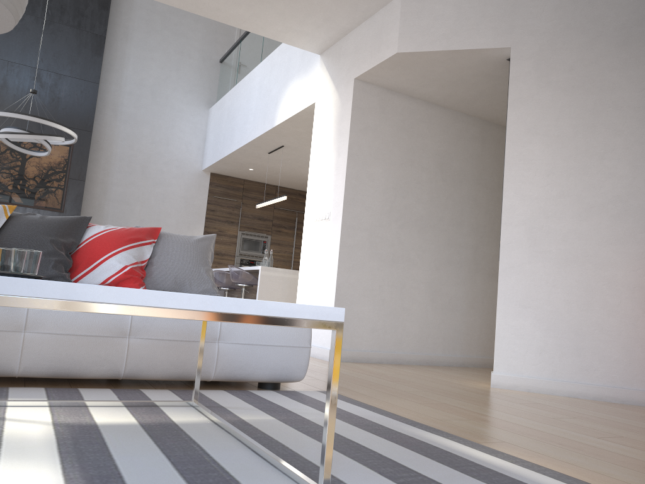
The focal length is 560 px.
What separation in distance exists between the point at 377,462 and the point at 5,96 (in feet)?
26.2

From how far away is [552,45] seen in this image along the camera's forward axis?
410 centimetres

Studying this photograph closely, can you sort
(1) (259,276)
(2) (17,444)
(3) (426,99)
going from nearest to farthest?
(2) (17,444) → (3) (426,99) → (1) (259,276)

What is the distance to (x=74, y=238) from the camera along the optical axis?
3.05 m

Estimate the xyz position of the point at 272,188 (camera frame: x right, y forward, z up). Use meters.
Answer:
(-0.88, 9.81, 0.95)

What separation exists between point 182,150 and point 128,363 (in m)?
7.08

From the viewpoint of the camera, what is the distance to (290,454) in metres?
1.62

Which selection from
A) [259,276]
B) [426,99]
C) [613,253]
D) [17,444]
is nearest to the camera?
[17,444]

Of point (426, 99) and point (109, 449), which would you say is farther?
point (426, 99)

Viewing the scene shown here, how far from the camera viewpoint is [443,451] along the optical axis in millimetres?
1819

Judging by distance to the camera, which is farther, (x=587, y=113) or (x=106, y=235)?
(x=587, y=113)

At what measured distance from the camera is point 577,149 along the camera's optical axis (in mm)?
3948

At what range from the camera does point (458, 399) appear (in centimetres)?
316

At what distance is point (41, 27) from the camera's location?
792cm

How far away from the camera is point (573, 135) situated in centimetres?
397

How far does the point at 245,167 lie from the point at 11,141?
342cm

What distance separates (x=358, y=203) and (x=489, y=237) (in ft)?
5.19

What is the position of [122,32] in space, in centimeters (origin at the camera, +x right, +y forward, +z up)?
(-313, 875, 328)

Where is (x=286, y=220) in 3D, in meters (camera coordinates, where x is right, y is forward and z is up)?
(-0.64, 9.90, 0.37)

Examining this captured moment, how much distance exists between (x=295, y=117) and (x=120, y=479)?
5287 mm

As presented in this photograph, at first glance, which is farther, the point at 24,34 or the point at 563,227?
the point at 24,34

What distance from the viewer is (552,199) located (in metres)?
3.95

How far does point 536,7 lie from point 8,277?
4249 mm
